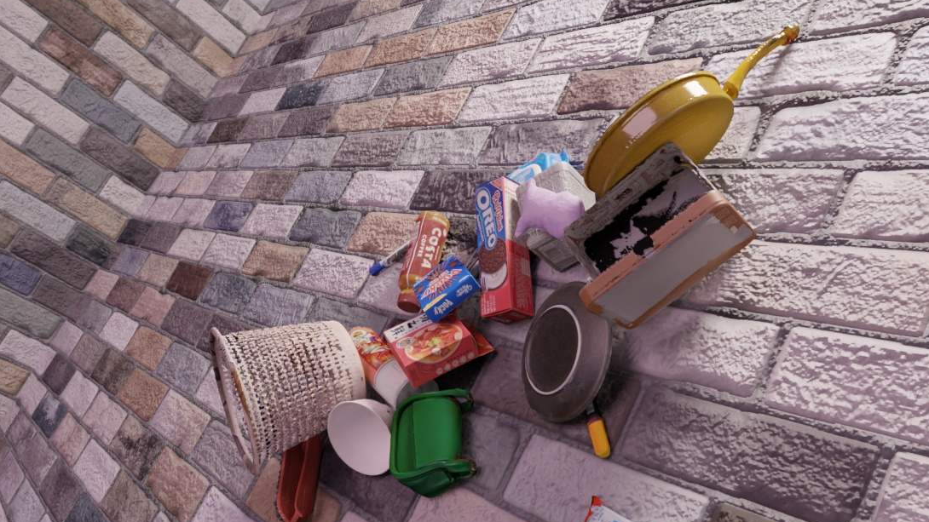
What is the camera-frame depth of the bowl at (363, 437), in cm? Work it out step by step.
Edges: (363, 398), (363, 475)
Physical size across the view ≈ 11.1 cm
Apparent size = 475 - 398 = 77 px
Focal length ≈ 780 px
Depth = focal length * physical size / apparent size = 780 * 11.1 / 77 = 112.4 cm
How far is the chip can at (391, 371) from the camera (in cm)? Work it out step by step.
Edges: (352, 327), (429, 391)
Physical size across the view ≈ 15.3 cm
Apparent size = sqrt((429 - 352)^2 + (391 - 327)^2) = 100 px
Depth = focal length * physical size / apparent size = 780 * 15.3 / 100 = 119.3 cm
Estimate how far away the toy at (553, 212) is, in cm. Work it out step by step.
Edges: (519, 209), (585, 209)
Physical size across the view ≈ 8.5 cm
Apparent size = 585 - 519 = 66 px
Depth = focal length * physical size / apparent size = 780 * 8.5 / 66 = 100.5 cm
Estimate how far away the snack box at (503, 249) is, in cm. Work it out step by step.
Edges: (501, 176), (508, 323)
Physical size across the view ≈ 21.2 cm
Apparent size = sqrt((508 - 501)^2 + (323 - 176)^2) = 147 px
Depth = focal length * physical size / apparent size = 780 * 21.2 / 147 = 112.5 cm
